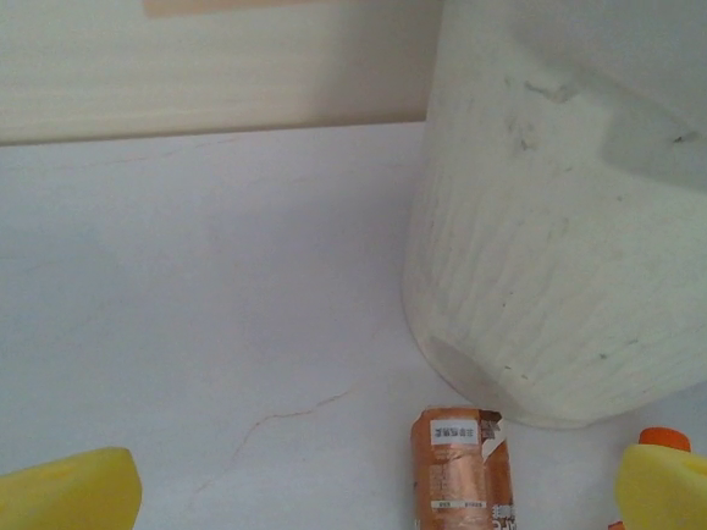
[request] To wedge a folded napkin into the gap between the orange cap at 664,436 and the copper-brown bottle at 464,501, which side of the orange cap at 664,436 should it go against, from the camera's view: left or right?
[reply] left
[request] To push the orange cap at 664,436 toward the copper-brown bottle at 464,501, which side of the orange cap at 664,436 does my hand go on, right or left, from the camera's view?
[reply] right
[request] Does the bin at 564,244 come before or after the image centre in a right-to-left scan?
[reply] before
